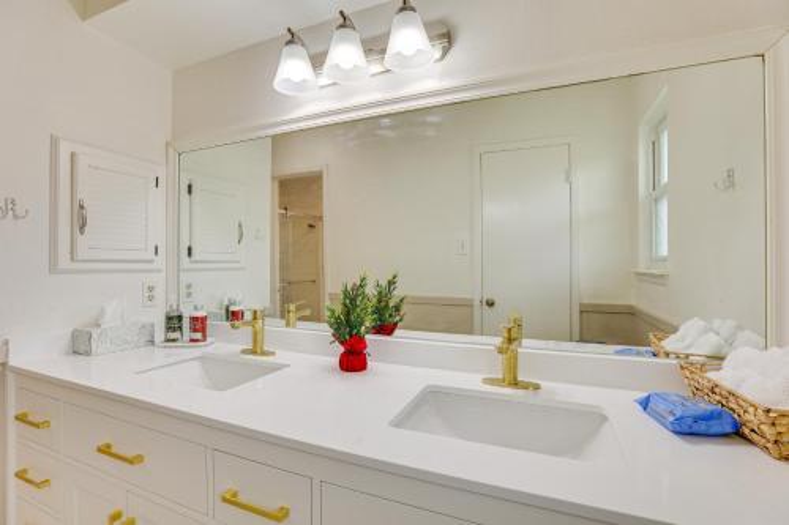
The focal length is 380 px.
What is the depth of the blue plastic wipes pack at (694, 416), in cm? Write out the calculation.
Opposite edges: (635, 402), (739, 431)
Physical size ≈ 20.8 cm
Size in pixels = √((739 − 635)² + (431 − 402)²) = 108 px
Distance = focal length × physical size ÷ size in pixels = 380 × 20.8 ÷ 108 = 73.2 cm
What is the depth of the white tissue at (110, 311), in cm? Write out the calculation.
Opposite edges: (110, 300), (110, 326)
Physical size ≈ 10.4 cm
Size in pixels = 326 − 300 = 26 px
Distance = focal length × physical size ÷ size in pixels = 380 × 10.4 ÷ 26 = 152.0 cm
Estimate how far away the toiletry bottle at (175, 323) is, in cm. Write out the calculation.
Opposite edges: (171, 305), (171, 342)
Physical size ≈ 15.7 cm
Size in pixels = 342 − 305 = 37 px
Distance = focal length × physical size ÷ size in pixels = 380 × 15.7 ÷ 37 = 161.2 cm
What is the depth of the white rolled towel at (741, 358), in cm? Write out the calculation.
Opposite edges: (724, 359), (761, 355)
Physical size ≈ 7.7 cm
Size in pixels = √((761 − 724)² + (359 − 355)²) = 37 px
Distance = focal length × physical size ÷ size in pixels = 380 × 7.7 ÷ 37 = 79.1 cm
